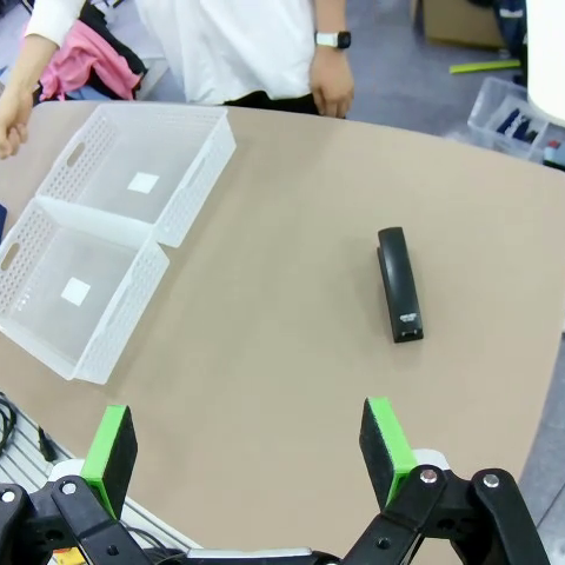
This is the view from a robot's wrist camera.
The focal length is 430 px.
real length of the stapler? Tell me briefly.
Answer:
Approximately 122 millimetres.
